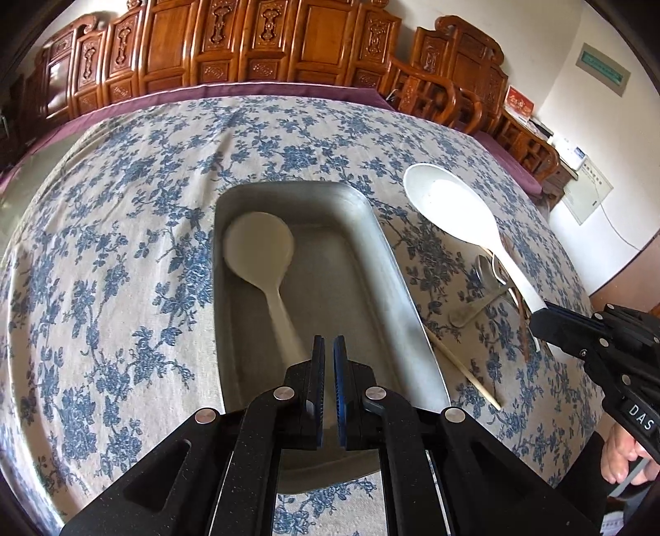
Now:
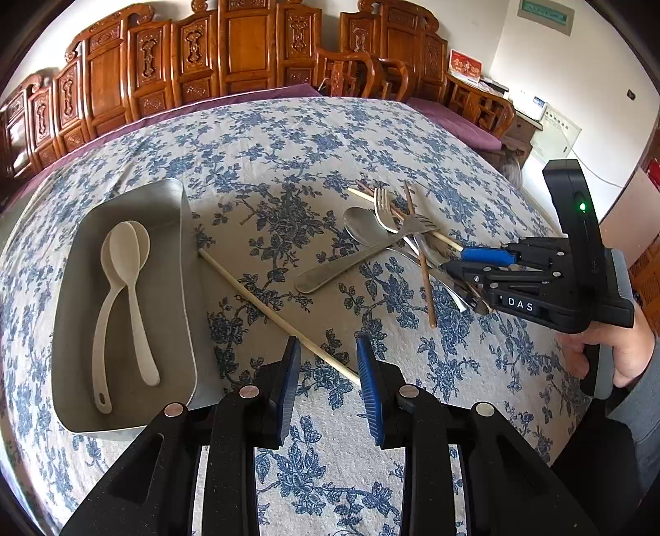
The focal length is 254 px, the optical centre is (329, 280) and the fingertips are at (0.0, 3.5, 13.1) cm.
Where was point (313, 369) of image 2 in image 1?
[464, 389]
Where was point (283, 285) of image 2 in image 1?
[440, 318]
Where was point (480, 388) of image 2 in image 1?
[543, 407]
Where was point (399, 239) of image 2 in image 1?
[506, 289]
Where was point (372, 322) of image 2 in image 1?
[494, 354]
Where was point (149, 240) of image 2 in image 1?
[293, 240]
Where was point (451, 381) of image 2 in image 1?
[530, 400]
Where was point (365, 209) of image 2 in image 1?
[485, 258]
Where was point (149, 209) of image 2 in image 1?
[299, 206]
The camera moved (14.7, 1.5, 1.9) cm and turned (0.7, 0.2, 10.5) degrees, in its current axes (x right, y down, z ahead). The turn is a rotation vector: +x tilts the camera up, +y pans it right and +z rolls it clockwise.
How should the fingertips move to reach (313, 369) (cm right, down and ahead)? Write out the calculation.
Match in image 1: (464, 389)
Lens distortion: too large to triangulate
Depth ≈ 16.7 cm
Right of the camera ≈ -1.1 cm
Down from the camera ≈ 6.1 cm
From the fingertips = (right, down, depth) - fingertips = (-1.1, 6.1, 16.7) - (0.0, 3.5, 13.1) = (-1.1, 2.6, 3.6) cm
Between the fingers? no
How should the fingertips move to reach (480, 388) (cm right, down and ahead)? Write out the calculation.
Match in image 1: (543, 407)
Lens distortion: too large to triangulate
Depth ≈ 16.8 cm
Right of the camera ≈ 12.4 cm
Down from the camera ≈ 8.8 cm
From the fingertips = (right, down, depth) - fingertips = (12.4, 8.8, 16.8) - (0.0, 3.5, 13.1) = (12.4, 5.3, 3.7) cm
Between the fingers? no
